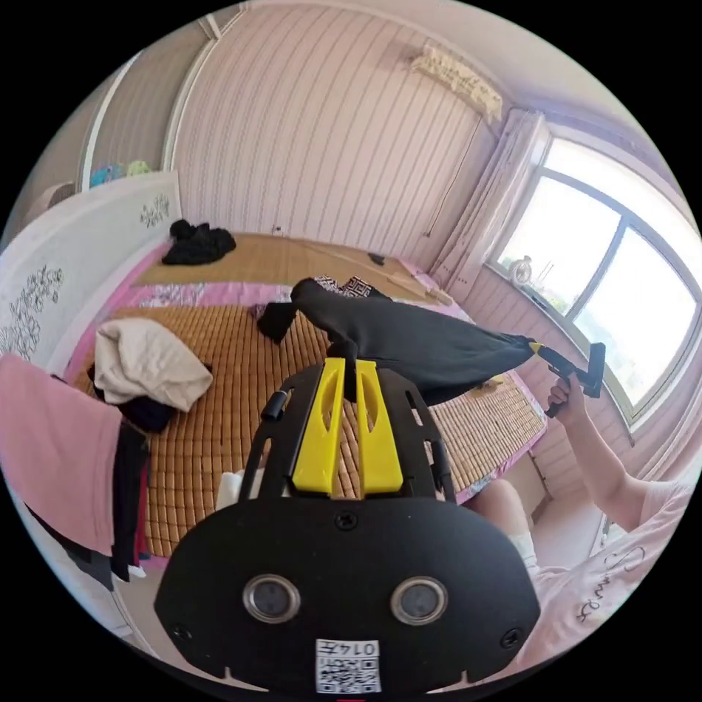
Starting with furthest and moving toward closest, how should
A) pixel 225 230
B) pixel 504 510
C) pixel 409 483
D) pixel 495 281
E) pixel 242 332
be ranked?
pixel 495 281 → pixel 225 230 → pixel 242 332 → pixel 504 510 → pixel 409 483

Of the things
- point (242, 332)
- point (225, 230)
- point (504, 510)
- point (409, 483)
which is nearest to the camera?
point (409, 483)

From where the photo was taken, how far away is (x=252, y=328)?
2.187 ft

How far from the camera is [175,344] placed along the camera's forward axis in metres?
0.443

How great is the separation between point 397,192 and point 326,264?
3.414 ft

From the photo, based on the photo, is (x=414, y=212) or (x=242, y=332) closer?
(x=242, y=332)

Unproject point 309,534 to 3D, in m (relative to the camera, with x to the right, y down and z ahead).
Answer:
(-0.011, 0.048, 0.041)

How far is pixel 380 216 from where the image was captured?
5.467 feet

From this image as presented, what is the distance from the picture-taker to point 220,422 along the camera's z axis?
41.6 cm

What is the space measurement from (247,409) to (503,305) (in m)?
2.114

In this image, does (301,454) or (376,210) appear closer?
(301,454)

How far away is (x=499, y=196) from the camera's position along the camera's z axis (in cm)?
131.1

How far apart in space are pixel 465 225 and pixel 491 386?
5.791 ft

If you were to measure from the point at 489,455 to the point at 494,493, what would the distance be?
15.8 centimetres

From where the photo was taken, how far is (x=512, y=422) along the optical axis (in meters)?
0.739

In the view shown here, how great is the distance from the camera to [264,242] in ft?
4.378

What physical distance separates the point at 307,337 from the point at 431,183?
6.423 ft

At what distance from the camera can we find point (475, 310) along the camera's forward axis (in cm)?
185.9

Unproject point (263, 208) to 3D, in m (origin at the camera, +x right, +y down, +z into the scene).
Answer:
(-0.688, -1.122, 1.329)

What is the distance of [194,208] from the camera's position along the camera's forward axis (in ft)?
3.596

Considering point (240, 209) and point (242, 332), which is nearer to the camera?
point (242, 332)

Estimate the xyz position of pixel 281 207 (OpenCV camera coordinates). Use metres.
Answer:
(-0.557, -1.142, 1.376)

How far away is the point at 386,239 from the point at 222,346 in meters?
1.811
